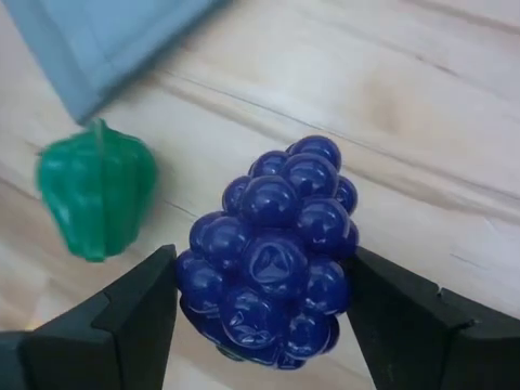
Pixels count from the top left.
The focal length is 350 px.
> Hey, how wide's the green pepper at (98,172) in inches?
1.8
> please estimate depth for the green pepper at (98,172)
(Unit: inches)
5.2
